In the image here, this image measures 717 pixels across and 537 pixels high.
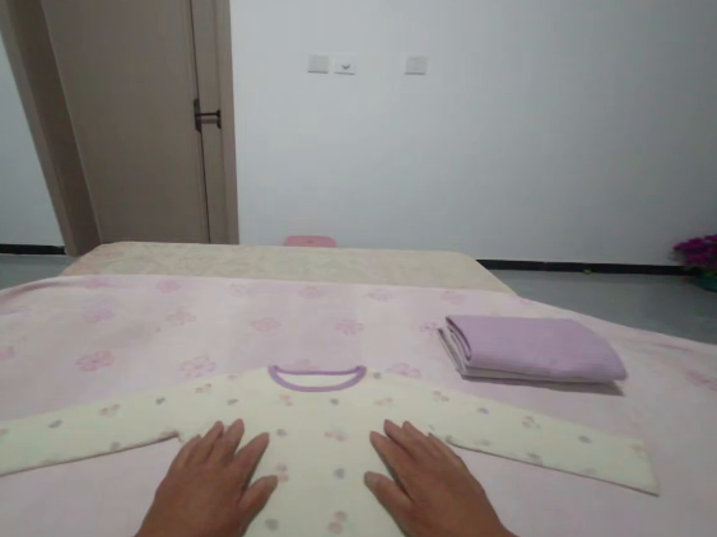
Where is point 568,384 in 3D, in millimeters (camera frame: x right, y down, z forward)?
(292, 216, 608)

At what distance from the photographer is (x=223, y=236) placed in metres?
2.110

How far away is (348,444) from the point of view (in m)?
0.456

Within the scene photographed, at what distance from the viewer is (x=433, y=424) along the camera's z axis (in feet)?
1.638

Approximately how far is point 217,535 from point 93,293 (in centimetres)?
62.6

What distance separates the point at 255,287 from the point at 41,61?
1.798 meters

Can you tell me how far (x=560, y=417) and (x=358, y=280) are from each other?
1.606ft

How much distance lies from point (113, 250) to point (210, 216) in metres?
1.188

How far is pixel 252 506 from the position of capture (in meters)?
0.357

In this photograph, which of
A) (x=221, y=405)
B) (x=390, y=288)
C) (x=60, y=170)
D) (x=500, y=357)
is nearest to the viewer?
(x=221, y=405)

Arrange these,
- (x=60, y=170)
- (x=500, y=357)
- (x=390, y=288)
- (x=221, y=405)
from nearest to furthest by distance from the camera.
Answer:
(x=221, y=405), (x=500, y=357), (x=390, y=288), (x=60, y=170)

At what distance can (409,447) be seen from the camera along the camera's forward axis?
43.7cm

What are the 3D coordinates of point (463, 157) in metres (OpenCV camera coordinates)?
(0.415, -0.601, 1.657)

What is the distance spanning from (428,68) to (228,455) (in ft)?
5.953

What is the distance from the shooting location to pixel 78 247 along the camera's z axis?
2.019 metres

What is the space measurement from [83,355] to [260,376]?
0.902 ft

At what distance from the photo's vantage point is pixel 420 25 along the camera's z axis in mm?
1478

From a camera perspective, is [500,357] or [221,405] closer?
[221,405]

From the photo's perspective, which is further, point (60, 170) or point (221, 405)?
point (60, 170)

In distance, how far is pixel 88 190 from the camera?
1962 millimetres

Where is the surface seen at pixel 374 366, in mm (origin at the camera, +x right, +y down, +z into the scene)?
(21, 190, 593)

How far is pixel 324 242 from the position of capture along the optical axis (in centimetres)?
180.0
